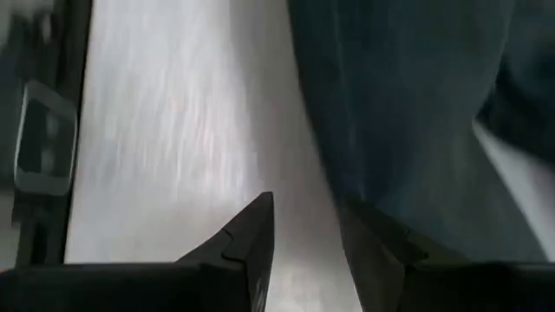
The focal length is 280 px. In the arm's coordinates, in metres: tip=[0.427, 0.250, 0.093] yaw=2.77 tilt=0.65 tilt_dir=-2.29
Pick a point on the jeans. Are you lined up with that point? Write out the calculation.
Jeans: pixel (408, 113)
Going straight down, the gripper lands at: (262, 214)
Offset right in the image ≈ 0.075 m
Offset up in the image ≈ 0.057 m
Image right, in the arm's axes = (cos(yaw), sin(yaw)) = (cos(2.77), sin(2.77)) = (-0.932, 0.363)
Image up, in the arm's axes = (-sin(yaw), cos(yaw)) = (-0.363, -0.932)
Move = offset right × image right + offset up × image up = 0.075 × (-0.932, 0.363) + 0.057 × (-0.363, -0.932) = (-0.091, -0.026) m
New position = tip + move = (0.427, 0.250) + (-0.091, -0.026) = (0.336, 0.224) m
Length of the move = √((-0.091)² + (-0.026)²) = 0.095 m
Lined up (within 0.02 m)? 0.095 ≥ 0.02, so no
